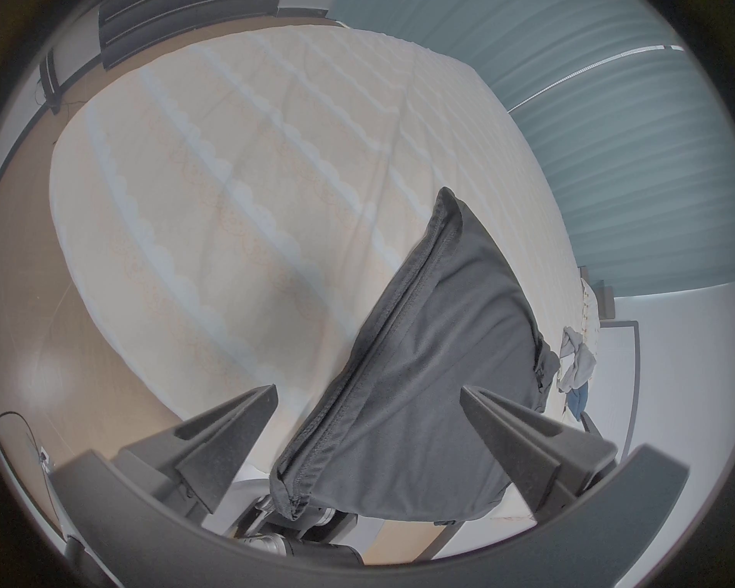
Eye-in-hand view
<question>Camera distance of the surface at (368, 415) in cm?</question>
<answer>15.2 centimeters</answer>
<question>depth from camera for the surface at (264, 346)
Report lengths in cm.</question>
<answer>12.9 centimeters</answer>
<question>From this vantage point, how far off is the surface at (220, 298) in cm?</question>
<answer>11.8 centimeters</answer>
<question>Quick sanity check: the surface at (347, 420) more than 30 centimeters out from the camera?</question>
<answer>no</answer>
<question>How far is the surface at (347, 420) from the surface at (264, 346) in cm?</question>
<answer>8.6 centimeters</answer>
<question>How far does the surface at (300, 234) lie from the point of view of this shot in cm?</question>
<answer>14.7 centimeters</answer>
